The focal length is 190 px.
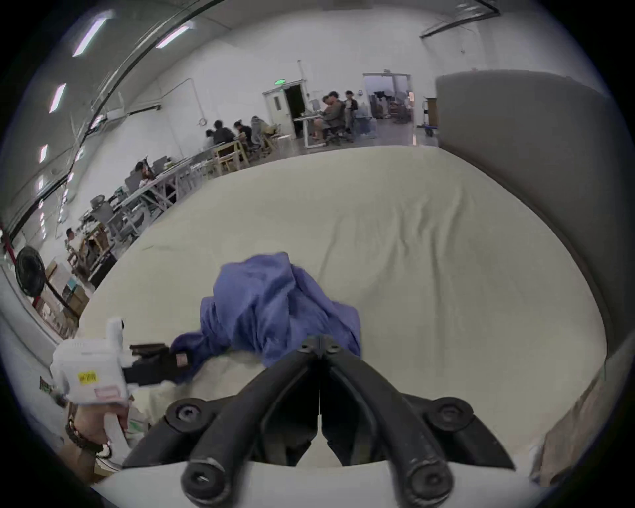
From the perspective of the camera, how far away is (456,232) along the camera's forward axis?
36.2cm

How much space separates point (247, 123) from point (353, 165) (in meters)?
7.047

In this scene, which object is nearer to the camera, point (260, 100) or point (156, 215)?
point (156, 215)

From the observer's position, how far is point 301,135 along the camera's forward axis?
603.0cm

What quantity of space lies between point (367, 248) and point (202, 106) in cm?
856.9

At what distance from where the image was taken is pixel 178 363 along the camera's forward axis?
21.0 cm

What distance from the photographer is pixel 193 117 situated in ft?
16.817

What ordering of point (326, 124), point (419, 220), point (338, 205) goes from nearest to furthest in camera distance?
point (419, 220) → point (338, 205) → point (326, 124)

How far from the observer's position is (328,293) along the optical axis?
316mm

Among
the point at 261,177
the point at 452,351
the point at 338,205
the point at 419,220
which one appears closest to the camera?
the point at 452,351

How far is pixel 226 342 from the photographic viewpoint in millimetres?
257

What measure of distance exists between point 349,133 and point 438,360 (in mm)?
5477

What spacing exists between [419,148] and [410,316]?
1.164 meters

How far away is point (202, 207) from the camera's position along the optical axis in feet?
2.712

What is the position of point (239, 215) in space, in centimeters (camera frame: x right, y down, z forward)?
(-28.1, -14.1, 63.6)

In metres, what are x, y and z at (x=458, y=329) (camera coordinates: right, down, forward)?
(0.211, 0.113, 0.214)

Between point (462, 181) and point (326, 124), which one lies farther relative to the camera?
point (326, 124)

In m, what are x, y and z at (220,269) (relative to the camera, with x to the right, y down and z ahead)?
(-0.241, 0.037, 0.425)

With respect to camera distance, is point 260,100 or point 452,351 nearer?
point 452,351

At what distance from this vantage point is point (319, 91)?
188.00 inches

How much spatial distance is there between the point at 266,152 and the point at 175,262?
481.7 centimetres

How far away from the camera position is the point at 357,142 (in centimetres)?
380.7

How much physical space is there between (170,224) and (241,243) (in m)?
0.661
